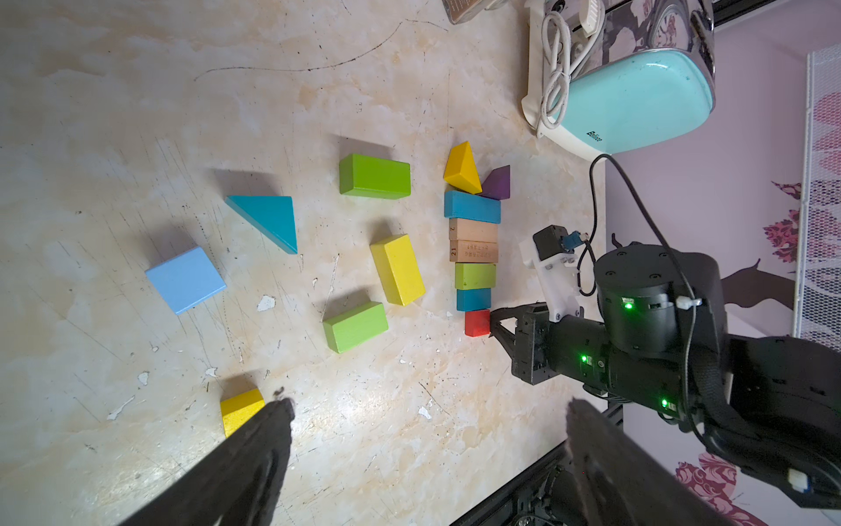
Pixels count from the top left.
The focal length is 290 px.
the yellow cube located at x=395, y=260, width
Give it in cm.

I'd put it at 3.9 centimetres.

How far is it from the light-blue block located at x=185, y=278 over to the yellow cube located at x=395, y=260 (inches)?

Best guess: 6.0 inches.

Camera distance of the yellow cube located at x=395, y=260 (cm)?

Roughly 27.4 centimetres from the viewpoint.

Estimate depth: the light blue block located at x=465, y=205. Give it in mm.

Estimated at 354 millimetres.

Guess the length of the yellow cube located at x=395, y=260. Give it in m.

close to 0.061 metres

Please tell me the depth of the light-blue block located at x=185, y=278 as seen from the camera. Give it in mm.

That's 179 millimetres.

